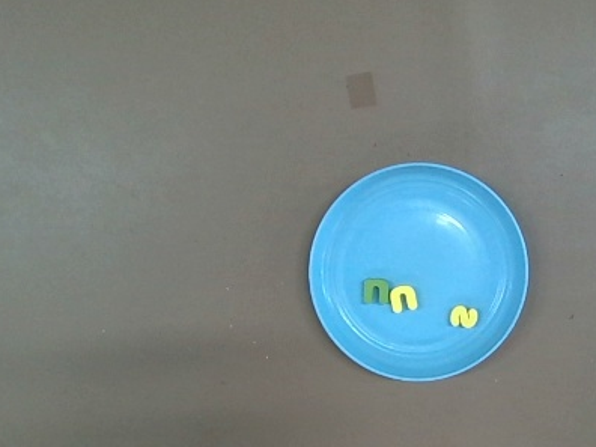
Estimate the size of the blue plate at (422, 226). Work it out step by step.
True size ≈ 19.8 cm
Edge pixels: (341, 349), (495, 194)
Apparent size = √((495 - 341)² + (349 - 194)²) = 218 px
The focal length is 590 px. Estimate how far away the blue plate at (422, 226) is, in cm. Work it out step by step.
Depth = focal length × true size / apparent size = 590 × 19.8 / 218 = 53.6 cm
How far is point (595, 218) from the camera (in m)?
0.540
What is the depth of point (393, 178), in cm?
52.3
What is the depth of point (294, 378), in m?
0.570
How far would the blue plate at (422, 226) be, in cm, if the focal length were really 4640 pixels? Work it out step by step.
Depth = focal length × true size / apparent size = 4640 × 19.8 / 218 = 421.4 cm
